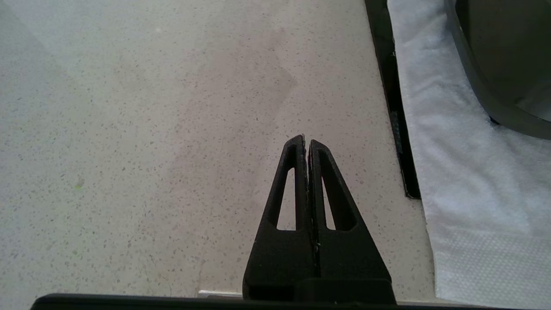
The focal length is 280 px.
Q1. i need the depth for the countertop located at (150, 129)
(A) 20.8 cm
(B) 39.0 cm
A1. B

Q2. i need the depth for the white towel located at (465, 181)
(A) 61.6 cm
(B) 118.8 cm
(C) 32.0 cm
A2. C

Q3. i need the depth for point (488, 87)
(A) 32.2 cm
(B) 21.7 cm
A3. A

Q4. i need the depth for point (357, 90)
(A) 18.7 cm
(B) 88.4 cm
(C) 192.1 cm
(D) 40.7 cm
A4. D

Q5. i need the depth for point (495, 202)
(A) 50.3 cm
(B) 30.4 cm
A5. B

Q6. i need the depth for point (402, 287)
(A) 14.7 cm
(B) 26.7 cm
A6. B

